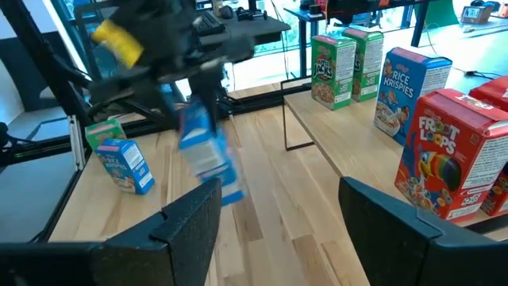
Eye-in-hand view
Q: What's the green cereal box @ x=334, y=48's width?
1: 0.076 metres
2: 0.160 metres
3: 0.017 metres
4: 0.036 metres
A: 1
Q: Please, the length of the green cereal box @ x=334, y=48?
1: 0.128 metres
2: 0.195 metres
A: 1
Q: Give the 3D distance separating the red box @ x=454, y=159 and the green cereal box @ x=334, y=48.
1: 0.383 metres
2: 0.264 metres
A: 2
